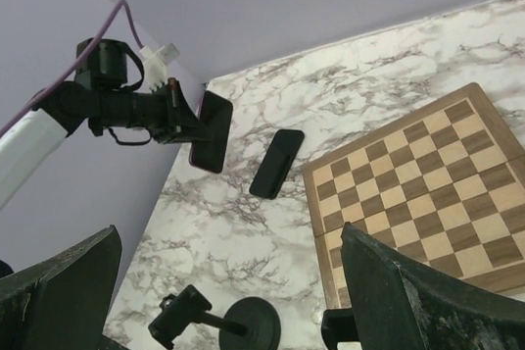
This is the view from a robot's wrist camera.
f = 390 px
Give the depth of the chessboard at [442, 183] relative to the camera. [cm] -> 49.9 cm
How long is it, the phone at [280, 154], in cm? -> 15.0 cm
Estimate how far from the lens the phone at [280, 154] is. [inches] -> 29.4 in
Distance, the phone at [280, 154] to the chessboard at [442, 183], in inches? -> 12.5 in
